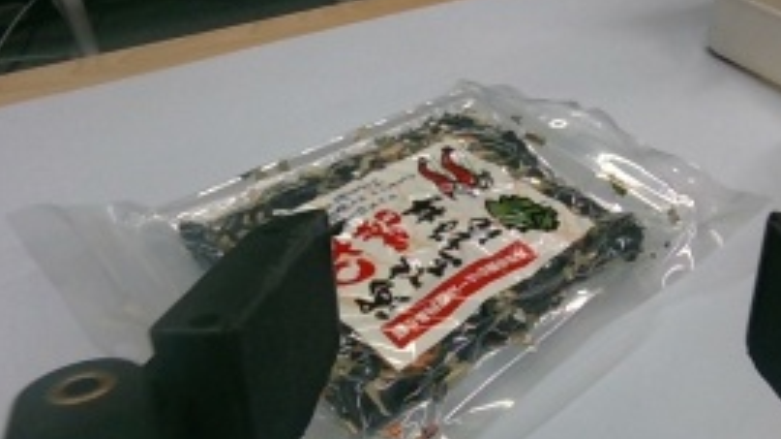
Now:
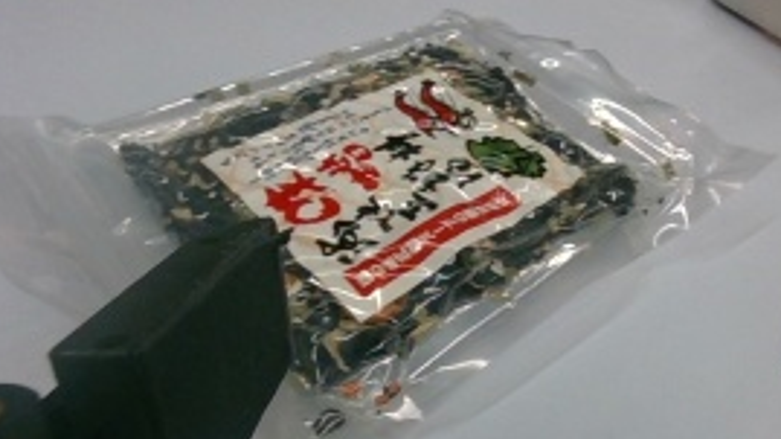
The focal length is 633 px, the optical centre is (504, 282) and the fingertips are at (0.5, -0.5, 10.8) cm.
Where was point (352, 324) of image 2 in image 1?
[391, 373]
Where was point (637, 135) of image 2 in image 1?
[641, 184]
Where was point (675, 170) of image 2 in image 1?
[678, 215]
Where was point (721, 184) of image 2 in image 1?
[722, 226]
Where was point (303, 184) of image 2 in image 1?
[341, 249]
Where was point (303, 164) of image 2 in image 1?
[340, 231]
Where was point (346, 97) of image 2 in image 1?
[375, 167]
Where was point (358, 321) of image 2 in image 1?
[396, 370]
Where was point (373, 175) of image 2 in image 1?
[402, 238]
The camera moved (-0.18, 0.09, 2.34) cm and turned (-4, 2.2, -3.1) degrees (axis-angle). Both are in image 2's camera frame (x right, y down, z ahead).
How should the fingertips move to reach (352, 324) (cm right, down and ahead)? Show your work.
Same point in image 1: (391, 373)
Lens distortion: small
Corrected for the turn = (391, 373) rotated by (4, -2.2, 3.1) degrees = (363, 322)
Shift in x = 363 - 352 = 11 px
Pixels from centre = 363 - 504 = -141 px
Depth = (focal length * move right - pixels from centre * move ahead) / shift = (633 * (-0.18) - (-141) * 2.34) / 11 = (-113.94 - (-329.94)) / 11 = 216 / 11 = 19.6 cm
Right of the camera = (x - centre x) * depth / focal length = (352 - 504) * 19.6 / 633 = -4.7 cm
Down from the camera = (y - centre y) * depth / focal length = (324 - 282) * 19.6 / 633 = 1.3 cm
From the fingertips = (right, down, depth) - fingertips = (-4.7, 1.3, 19.6) - (0.5, -0.5, 10.8) = (-5.2, 1.8, 8.8) cm
If I closed now, would that point be between the fingertips? no
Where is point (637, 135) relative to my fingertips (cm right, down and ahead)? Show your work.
Same point in image 1: (641, 184)
Lens distortion: small, but the point shifts too little to triangulate reliably
Depth ~ 29.8 cm
Right of the camera = (x - centre x) * depth / focal length = (637 - 504) * 29.8 / 633 = 6.3 cm
Down from the camera = (y - centre y) * depth / focal length = (135 - 282) * 29.8 / 633 = -6.9 cm
From the fingertips = (right, down, depth) - fingertips = (6.3, -6.9, 29.8) - (0.5, -0.5, 10.8) = (5.8, -6.4, 19.0) cm
If I closed now, would that point be between the fingertips? no
